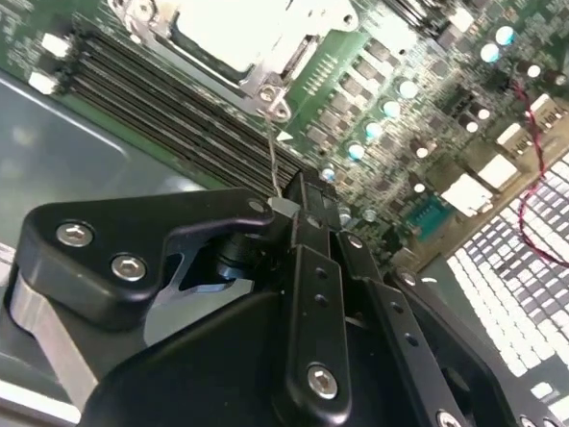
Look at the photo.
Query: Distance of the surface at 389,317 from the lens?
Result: Approximately 0.090 metres.
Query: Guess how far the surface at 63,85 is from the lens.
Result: Approximately 0.191 metres.
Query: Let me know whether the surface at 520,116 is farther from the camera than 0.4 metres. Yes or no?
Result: No.
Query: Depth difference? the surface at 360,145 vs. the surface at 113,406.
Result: Approximately 0.160 metres.
